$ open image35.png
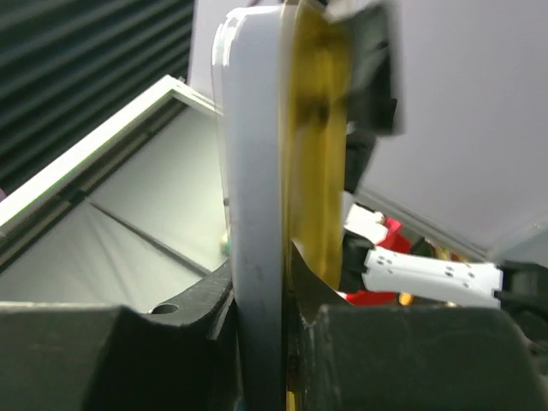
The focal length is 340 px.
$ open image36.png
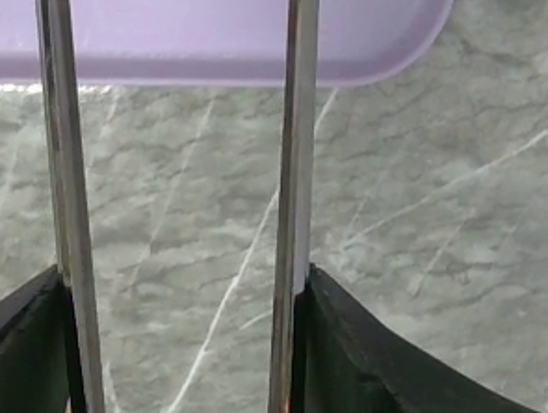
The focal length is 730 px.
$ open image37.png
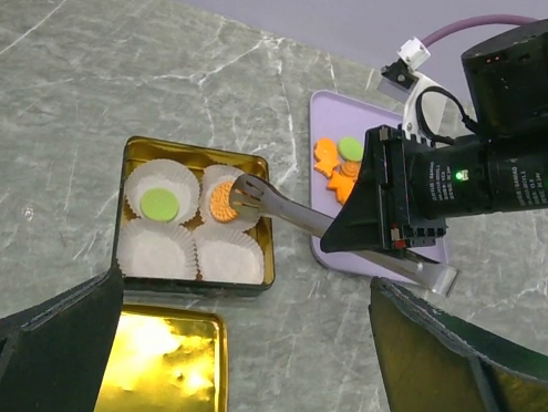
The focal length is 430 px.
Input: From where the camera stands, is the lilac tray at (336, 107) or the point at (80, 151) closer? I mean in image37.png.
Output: point at (80, 151)
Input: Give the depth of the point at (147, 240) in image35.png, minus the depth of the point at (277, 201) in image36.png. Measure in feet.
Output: 7.1
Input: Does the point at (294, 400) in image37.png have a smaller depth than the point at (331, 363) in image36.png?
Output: no
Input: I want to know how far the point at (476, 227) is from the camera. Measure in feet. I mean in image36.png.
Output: 1.0
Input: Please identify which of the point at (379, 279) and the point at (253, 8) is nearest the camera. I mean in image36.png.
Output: point at (253, 8)
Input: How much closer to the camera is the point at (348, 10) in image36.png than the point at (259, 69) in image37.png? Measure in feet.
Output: 1.4
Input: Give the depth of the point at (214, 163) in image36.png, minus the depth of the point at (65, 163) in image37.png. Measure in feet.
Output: -0.7
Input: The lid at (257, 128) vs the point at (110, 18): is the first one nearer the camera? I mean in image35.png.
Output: yes
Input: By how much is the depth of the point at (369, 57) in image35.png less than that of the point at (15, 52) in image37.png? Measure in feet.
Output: 1.0
